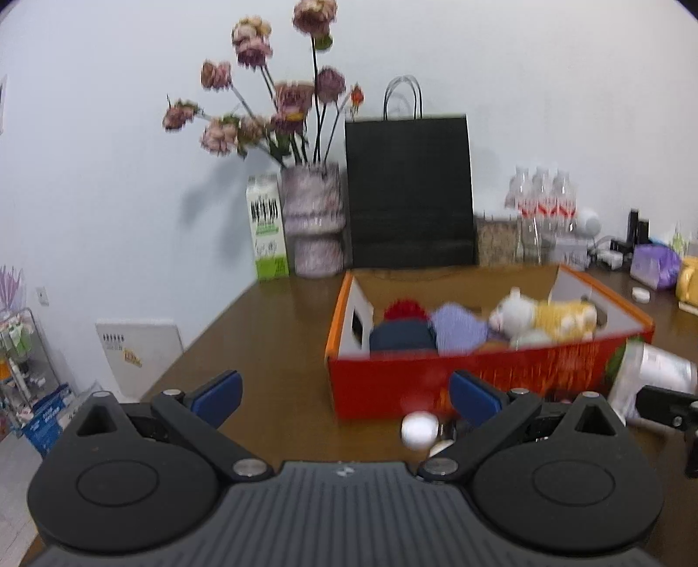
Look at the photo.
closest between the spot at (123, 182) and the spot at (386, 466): the spot at (386, 466)
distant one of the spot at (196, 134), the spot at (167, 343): the spot at (167, 343)
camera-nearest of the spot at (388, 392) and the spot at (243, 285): the spot at (388, 392)
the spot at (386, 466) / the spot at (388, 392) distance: 20.3 cm
